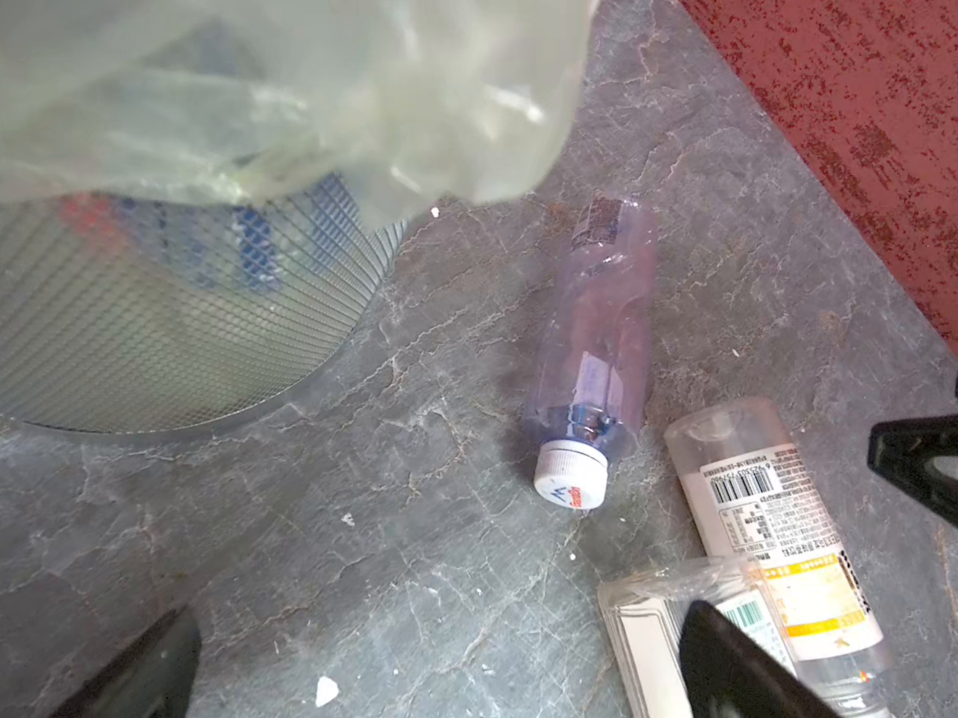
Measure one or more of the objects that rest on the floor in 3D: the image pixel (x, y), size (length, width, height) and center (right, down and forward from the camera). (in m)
1. clear plastic bottle: [585, 403], [0.170, 0.050, 0.053], [0.055, -0.009, 0.274] m

